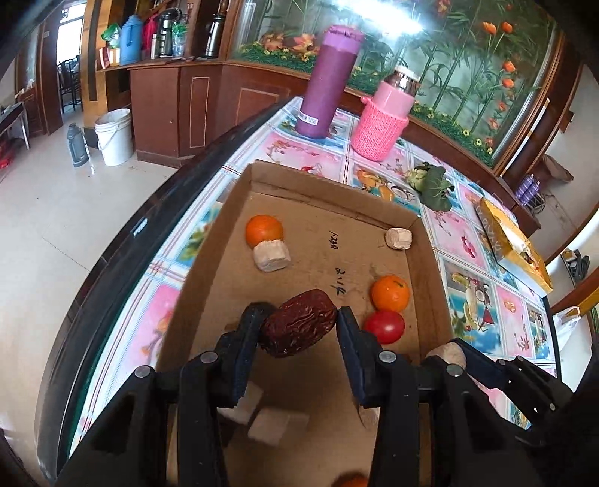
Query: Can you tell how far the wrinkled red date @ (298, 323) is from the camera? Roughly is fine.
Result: 0.11 metres
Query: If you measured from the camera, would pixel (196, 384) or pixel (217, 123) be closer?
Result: pixel (196, 384)
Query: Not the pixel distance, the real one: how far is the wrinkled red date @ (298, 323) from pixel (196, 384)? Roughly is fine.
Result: 0.06 metres
